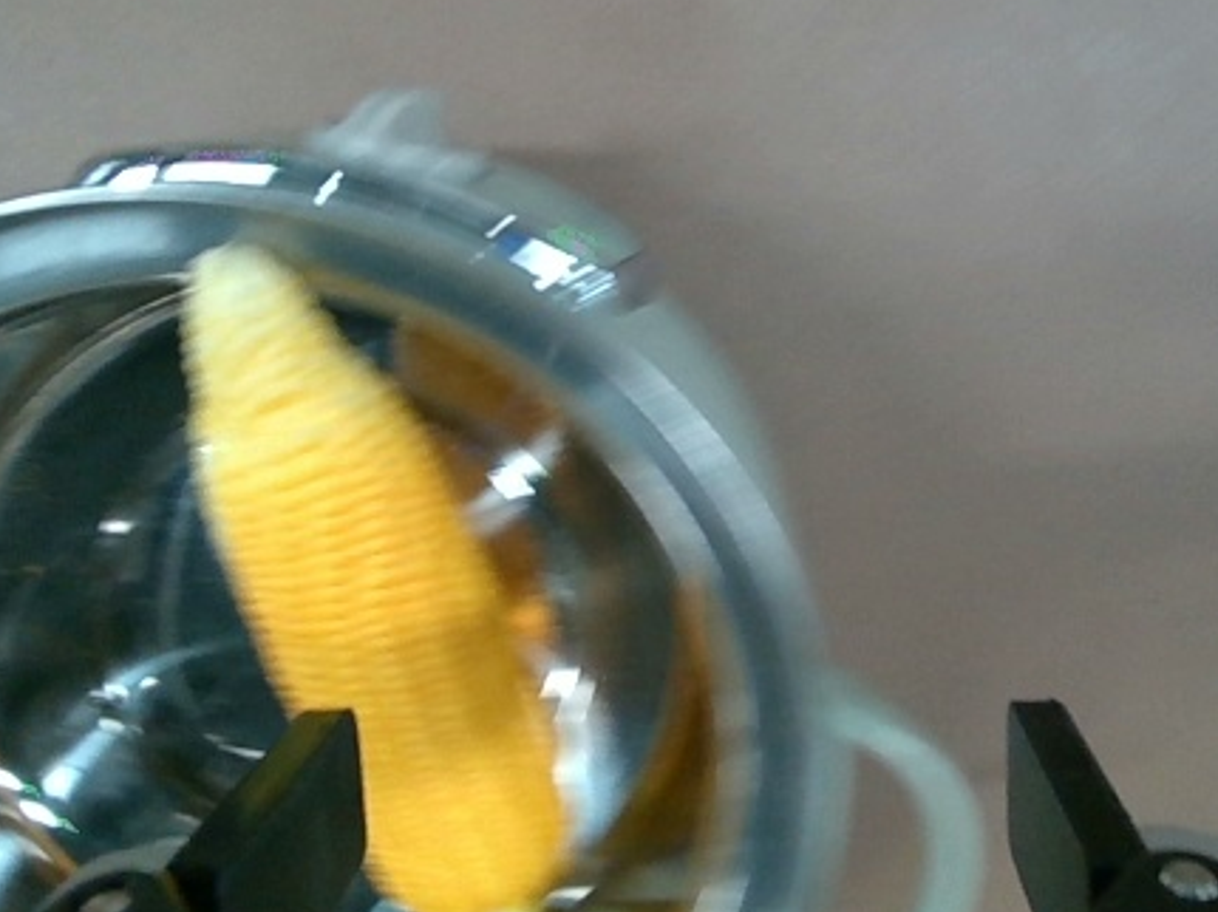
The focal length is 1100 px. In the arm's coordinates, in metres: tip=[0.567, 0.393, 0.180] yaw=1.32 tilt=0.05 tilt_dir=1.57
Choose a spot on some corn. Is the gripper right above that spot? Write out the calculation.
Corn: pixel (369, 599)
Where the gripper would land: (692, 600)
Offset right in the picture ≈ -0.060 m
Offset up in the picture ≈ 0.005 m
Picture right, in the arm's axes = (cos(yaw), sin(yaw)) = (cos(1.32), sin(1.32)) = (0.248, 0.969)
Picture up, in the arm's axes = (-sin(yaw), cos(yaw)) = (-0.969, 0.248)
Move = offset right · picture right + offset up · picture up = -0.060 · (0.248, 0.969) + 0.005 · (-0.969, 0.248) = (-0.020, -0.057) m
Goal = tip + move = (0.567, 0.393) + (-0.020, -0.057) = (0.547, 0.336) m
Distance to move = √((-0.020)² + (-0.057)²) = 0.060 m
Lined up (within 0.02 m)? 0.060 ≥ 0.02, so no
